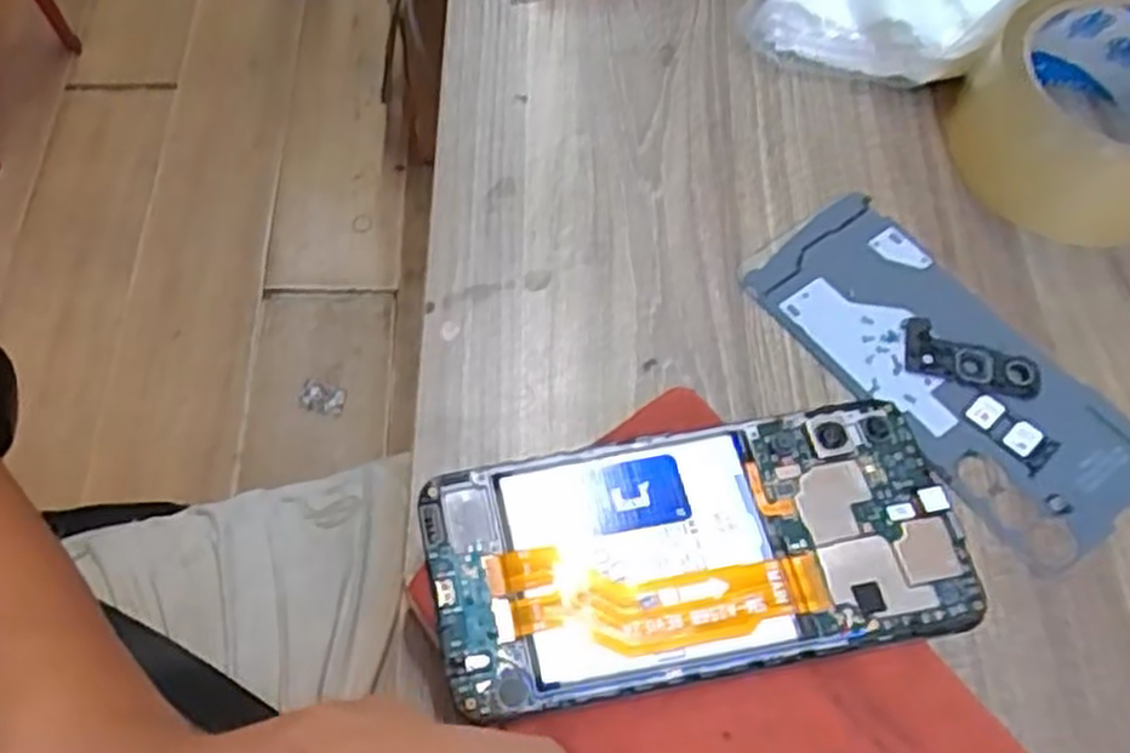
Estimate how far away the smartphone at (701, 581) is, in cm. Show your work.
Opposite edges: (432, 604), (952, 506)
True size across the line of sight ≈ 15.8 cm
Size in pixels = √((952 - 432)² + (604 - 506)²) = 529 px
Focal length ≈ 890 px
Distance from the camera = focal length × true size / size in pixels = 890 × 15.8 / 529 = 26.6 cm
